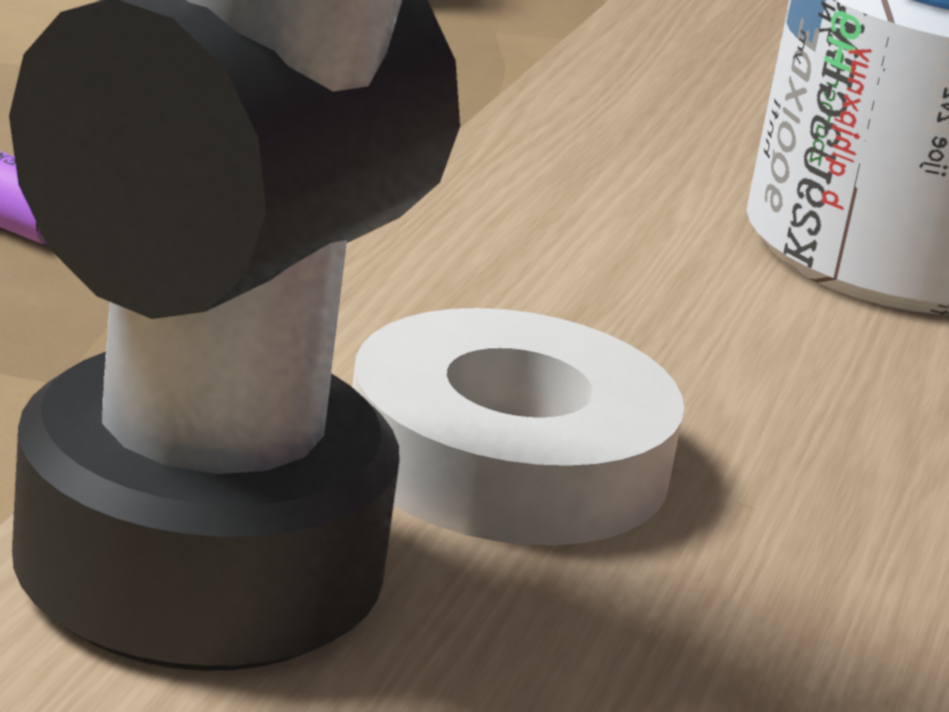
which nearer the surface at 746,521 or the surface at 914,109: the surface at 746,521
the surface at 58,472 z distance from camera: 39.8 centimetres
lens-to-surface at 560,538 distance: 46.2 centimetres
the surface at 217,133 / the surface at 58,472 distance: 7.6 centimetres
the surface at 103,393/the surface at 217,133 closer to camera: the surface at 217,133
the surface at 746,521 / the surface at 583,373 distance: 4.8 centimetres
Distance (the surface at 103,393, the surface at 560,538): 10.1 centimetres
